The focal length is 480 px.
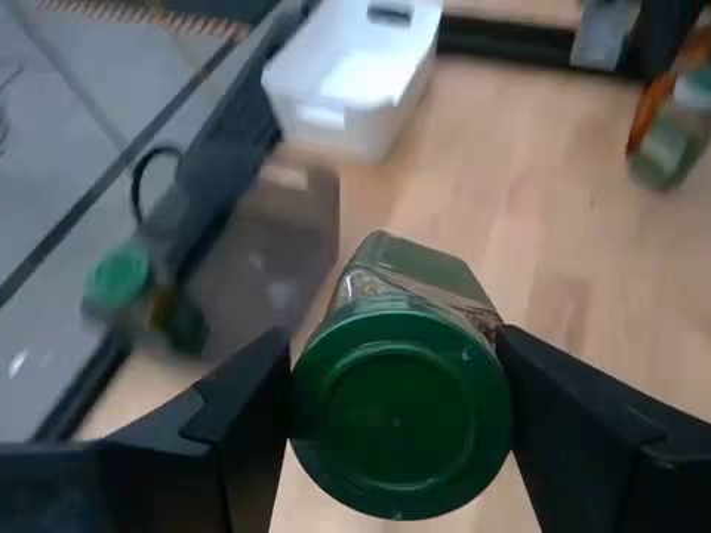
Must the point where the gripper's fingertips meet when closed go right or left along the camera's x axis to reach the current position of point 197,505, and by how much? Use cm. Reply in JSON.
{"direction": "left", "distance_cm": 2.6}

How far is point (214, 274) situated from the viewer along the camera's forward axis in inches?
17.59

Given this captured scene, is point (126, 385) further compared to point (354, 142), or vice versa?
point (354, 142)

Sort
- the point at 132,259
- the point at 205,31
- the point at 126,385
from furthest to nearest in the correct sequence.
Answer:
1. the point at 205,31
2. the point at 126,385
3. the point at 132,259

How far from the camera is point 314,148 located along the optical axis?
0.516 metres

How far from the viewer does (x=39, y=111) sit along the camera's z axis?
202.9cm

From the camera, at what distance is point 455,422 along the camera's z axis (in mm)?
87

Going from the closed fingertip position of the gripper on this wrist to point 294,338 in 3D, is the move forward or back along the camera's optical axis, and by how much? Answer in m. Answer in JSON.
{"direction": "forward", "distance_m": 0.290}

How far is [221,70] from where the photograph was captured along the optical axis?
2072 millimetres

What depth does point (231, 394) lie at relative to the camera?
71mm

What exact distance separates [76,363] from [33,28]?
80.71 inches

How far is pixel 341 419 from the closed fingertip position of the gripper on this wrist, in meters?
0.025

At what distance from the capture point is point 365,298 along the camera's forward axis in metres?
0.099

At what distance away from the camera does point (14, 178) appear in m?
1.808

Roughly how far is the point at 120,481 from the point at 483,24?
2.235ft

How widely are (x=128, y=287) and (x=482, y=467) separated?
277 millimetres

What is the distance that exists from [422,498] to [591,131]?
52.1 cm

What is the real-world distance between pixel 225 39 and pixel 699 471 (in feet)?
8.178

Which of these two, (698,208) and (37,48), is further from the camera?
(37,48)

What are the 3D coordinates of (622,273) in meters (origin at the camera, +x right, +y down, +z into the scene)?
(0.228, 0.006, 0.411)

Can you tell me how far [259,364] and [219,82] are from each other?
2.172 meters

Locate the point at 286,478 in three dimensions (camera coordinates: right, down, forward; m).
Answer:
(-0.049, 0.151, 0.338)

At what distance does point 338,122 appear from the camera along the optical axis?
1.531ft

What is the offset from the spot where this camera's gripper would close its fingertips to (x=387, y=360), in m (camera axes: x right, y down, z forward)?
(-0.003, -0.003, -0.023)

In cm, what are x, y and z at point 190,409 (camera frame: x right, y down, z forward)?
(-2.3, 2.0, 6.6)

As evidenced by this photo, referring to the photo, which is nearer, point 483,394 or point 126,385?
point 483,394

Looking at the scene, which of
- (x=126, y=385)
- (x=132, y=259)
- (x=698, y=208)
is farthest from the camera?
(x=698, y=208)
